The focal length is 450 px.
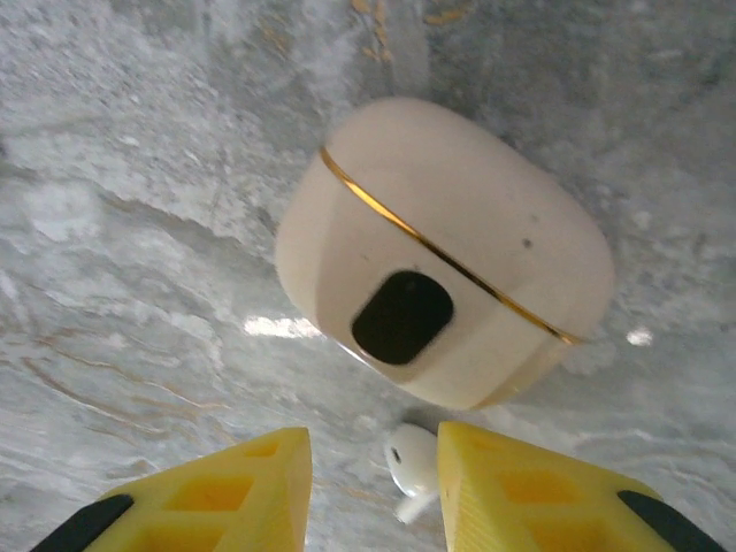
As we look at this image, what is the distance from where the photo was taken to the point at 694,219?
76mm

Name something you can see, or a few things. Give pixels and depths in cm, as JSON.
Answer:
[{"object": "counter", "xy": [138, 230], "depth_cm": 10.7}]

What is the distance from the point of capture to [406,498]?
0.12 meters

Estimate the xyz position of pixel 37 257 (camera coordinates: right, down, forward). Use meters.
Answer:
(-0.090, -0.005, 0.120)

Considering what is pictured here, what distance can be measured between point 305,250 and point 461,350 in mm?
30

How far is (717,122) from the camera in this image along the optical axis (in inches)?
2.73

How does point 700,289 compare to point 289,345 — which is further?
point 289,345

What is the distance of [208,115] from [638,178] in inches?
3.19

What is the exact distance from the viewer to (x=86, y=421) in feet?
0.48

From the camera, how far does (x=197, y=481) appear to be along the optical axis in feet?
0.23

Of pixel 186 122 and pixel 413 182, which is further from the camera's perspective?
pixel 186 122

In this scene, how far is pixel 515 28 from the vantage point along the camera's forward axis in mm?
71

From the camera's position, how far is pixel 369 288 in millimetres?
71

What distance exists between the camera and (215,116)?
9.0cm

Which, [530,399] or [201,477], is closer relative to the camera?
[201,477]

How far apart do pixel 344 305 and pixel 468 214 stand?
0.03 meters

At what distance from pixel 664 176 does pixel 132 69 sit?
0.10m

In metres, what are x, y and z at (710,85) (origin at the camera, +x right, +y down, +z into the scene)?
(0.052, -0.029, 0.068)
